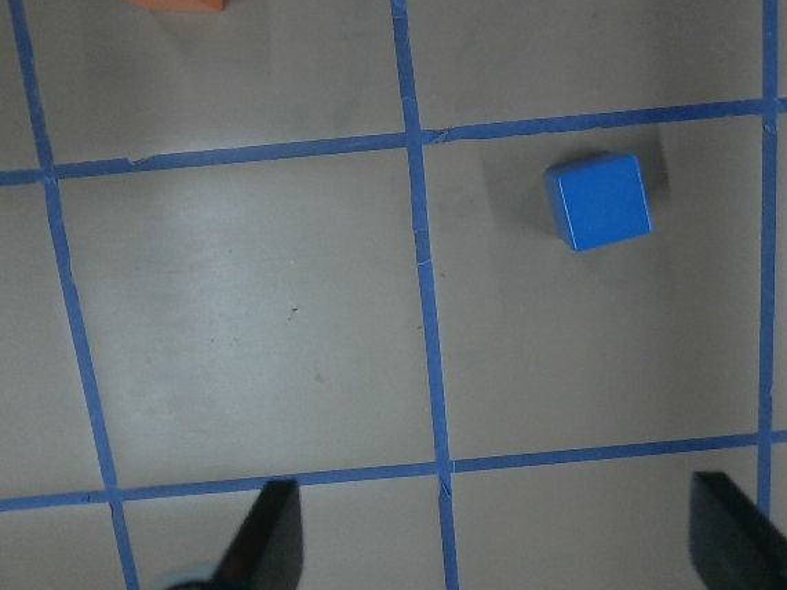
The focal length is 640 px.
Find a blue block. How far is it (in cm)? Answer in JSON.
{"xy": [596, 193], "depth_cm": 38.3}
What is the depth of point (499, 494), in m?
0.478
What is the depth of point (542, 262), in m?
0.443
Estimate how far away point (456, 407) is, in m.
0.464
